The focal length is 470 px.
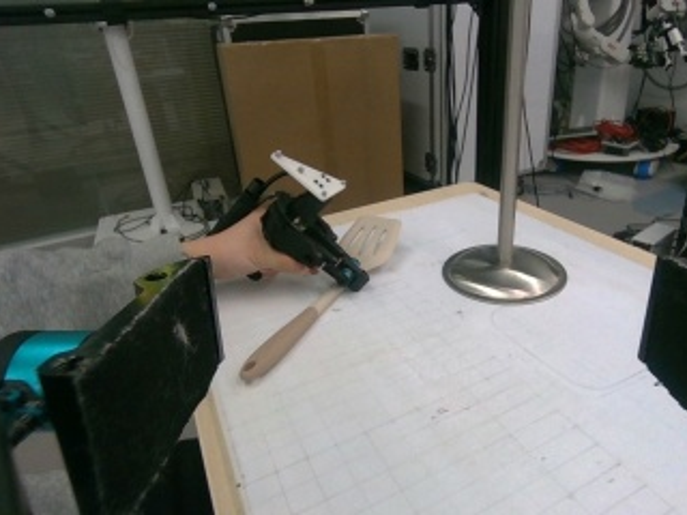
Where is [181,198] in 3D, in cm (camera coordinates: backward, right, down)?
(-266.4, -89.0, -32.8)

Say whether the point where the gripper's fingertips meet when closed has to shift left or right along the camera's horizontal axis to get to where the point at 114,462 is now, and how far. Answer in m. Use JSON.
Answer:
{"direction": "left", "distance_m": 0.048}

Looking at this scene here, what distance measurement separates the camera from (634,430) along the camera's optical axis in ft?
1.087

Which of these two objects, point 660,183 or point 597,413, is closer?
point 597,413

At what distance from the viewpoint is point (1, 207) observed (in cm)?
251.1

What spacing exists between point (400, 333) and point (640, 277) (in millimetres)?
296

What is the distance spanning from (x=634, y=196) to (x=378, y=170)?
4.906 feet

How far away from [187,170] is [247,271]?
2.277 meters

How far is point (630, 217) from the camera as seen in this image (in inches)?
89.35

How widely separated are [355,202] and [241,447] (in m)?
1.936

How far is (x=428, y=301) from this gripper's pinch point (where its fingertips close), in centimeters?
41.9

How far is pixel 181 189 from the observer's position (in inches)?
105.71

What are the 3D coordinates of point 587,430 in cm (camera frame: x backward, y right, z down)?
(-33.7, 18.4, 13.0)

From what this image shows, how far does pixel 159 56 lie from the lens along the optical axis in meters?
2.434

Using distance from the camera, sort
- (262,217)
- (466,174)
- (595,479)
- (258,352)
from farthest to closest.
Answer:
1. (466,174)
2. (262,217)
3. (258,352)
4. (595,479)

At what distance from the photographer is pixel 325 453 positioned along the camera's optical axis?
0.351 meters

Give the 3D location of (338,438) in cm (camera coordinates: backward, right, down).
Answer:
(-36.2, -0.3, 14.0)

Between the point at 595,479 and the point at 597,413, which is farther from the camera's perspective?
the point at 597,413

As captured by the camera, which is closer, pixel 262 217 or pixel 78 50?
pixel 262 217

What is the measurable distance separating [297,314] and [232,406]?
0.143m

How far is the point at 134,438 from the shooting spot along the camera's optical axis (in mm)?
68

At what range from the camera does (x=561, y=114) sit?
10.022ft

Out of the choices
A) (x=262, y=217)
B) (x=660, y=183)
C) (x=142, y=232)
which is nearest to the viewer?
(x=262, y=217)

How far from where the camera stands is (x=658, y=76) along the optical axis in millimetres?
3159

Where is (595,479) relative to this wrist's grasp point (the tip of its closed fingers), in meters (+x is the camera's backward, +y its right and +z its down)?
(-0.189, 0.152, 0.143)

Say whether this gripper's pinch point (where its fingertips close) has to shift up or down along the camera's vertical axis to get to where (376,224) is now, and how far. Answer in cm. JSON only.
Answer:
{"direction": "up", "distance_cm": 5.4}

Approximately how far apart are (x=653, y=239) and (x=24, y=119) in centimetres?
292.1
